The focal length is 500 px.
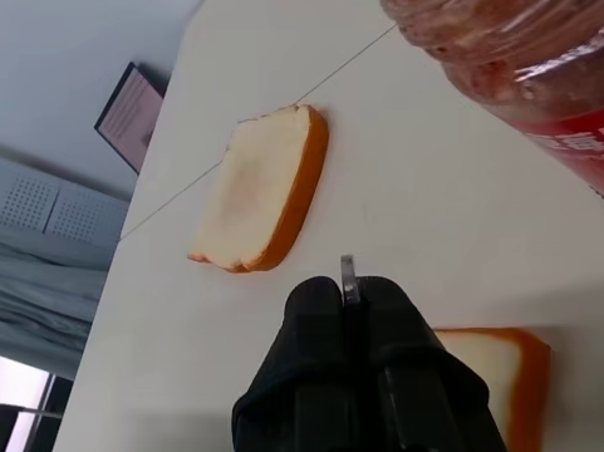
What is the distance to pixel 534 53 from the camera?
7.9cm

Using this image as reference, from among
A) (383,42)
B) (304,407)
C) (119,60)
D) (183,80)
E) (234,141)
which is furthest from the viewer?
(119,60)

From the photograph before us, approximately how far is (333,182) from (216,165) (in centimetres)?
19.8

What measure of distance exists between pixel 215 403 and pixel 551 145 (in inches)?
9.09

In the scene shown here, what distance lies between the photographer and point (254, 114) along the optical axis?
0.39 m

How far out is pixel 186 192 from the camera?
0.48 meters

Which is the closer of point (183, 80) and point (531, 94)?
point (531, 94)

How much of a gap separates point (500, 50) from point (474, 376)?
0.05m

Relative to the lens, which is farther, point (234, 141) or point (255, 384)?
point (234, 141)

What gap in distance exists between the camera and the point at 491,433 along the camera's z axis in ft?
0.20

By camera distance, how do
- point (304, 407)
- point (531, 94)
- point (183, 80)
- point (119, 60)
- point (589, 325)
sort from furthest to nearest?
point (119, 60) > point (183, 80) > point (589, 325) > point (531, 94) > point (304, 407)

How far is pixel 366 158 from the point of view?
0.24 metres

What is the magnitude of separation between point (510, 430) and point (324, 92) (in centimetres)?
22.9

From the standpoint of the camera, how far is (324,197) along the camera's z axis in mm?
260

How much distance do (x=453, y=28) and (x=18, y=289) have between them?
5.045ft

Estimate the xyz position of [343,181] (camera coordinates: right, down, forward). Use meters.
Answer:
(0.021, -0.022, 0.250)

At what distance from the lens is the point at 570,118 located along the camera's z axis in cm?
8.7

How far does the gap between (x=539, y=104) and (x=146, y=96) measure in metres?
1.01

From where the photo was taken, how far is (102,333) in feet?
1.89

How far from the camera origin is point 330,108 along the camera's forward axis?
28.9 centimetres

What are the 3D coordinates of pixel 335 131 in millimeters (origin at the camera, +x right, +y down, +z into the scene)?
(19, -52, 276)

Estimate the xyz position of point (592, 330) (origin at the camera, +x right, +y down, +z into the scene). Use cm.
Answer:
(7.3, 2.6, 12.4)

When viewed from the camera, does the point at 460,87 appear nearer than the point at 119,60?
Yes
